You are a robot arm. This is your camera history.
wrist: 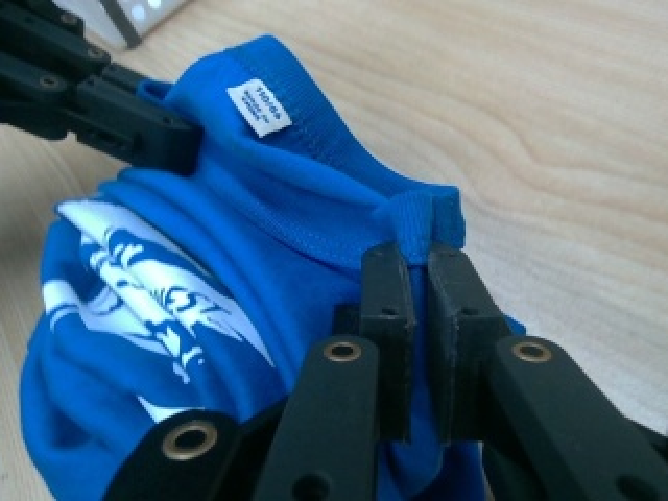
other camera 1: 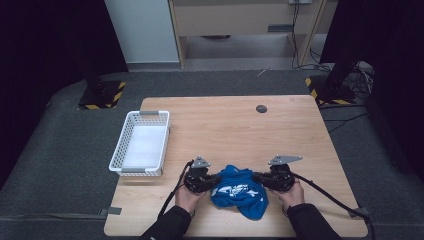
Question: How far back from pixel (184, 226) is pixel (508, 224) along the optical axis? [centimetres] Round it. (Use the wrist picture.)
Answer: 3 cm

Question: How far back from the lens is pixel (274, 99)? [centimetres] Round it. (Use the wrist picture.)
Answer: 13 cm

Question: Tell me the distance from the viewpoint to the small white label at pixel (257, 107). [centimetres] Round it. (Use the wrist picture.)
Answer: 13 cm

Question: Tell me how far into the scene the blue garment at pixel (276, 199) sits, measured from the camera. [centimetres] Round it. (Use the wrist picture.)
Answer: 13 cm

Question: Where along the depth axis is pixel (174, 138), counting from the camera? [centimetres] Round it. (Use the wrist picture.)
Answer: 16 cm

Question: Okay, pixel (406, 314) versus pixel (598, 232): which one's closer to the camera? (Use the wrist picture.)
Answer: Pixel (406, 314)

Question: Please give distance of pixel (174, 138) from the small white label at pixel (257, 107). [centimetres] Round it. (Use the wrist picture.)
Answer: 5 cm

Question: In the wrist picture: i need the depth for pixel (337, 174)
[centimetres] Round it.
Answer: 12 cm

